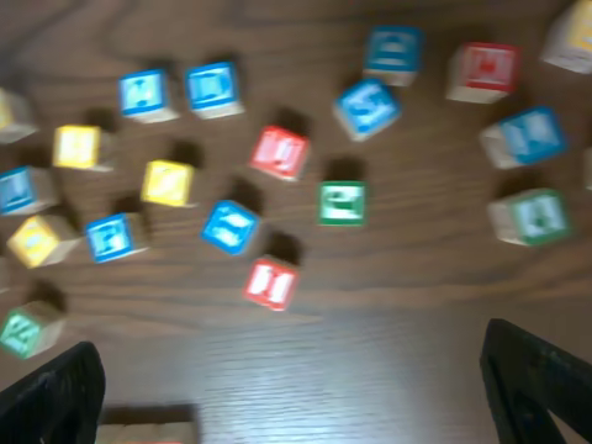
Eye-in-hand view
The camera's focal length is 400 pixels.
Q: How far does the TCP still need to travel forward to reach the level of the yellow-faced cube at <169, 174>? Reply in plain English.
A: The yellow-faced cube at <169, 174> lies ahead of the gripper tips, along the gripper axis, by 0.205 m.
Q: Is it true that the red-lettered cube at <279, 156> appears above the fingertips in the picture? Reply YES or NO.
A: YES.
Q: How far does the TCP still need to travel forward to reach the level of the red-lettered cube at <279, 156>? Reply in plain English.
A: The red-lettered cube at <279, 156> lies ahead of the gripper tips, along the gripper axis, by 0.199 m.
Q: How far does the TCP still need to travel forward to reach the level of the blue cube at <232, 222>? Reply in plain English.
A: The blue cube at <232, 222> lies ahead of the gripper tips, along the gripper axis, by 0.184 m.
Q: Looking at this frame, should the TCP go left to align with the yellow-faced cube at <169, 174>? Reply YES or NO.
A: YES
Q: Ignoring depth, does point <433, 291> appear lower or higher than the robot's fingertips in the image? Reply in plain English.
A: In the image, point <433, 291> appears higher than the robot's fingertips.
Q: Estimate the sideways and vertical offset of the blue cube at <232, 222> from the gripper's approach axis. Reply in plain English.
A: To center the blue cube at <232, 222> on the tool axis, the gripper moves 0.035 m left and 0.048 m down.
